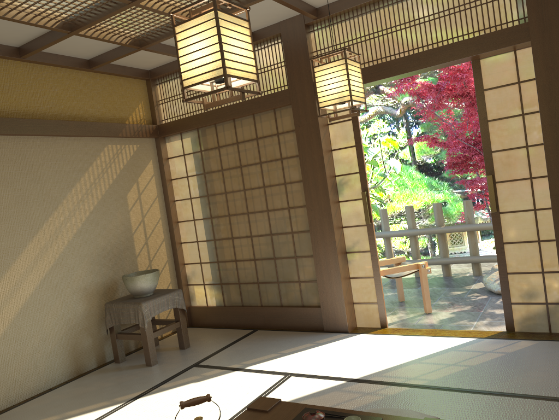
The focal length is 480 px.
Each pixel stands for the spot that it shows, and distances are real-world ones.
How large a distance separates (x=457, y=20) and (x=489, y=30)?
27cm

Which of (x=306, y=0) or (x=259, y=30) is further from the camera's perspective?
(x=259, y=30)

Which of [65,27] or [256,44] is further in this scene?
[256,44]

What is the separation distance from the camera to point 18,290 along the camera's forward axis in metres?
4.11

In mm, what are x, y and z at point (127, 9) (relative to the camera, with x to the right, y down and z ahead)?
(-1121, -1479, 3569)

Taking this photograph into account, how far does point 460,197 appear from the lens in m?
9.90

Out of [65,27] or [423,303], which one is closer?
[65,27]

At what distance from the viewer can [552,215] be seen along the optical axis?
3.57 meters

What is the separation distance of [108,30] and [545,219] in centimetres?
387

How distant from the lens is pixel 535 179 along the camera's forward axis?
3783 millimetres

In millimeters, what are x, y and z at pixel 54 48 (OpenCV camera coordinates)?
(-2049, -1472, 4416)

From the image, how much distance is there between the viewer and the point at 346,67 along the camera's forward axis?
2.75 metres

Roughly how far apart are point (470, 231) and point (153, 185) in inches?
165

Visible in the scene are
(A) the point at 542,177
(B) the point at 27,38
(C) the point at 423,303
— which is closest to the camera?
(A) the point at 542,177

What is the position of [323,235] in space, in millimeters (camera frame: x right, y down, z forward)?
(422, 241, 4587)

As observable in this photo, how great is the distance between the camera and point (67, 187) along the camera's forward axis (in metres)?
4.60

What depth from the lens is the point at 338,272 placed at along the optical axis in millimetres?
4551

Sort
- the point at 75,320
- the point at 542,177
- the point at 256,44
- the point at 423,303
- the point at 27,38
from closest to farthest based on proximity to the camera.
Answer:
the point at 542,177, the point at 27,38, the point at 75,320, the point at 256,44, the point at 423,303

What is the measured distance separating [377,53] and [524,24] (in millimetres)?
1157

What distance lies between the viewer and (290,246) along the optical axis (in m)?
4.91

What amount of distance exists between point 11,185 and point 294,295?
2798 mm

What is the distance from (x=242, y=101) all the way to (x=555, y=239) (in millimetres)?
3075

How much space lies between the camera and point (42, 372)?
421cm
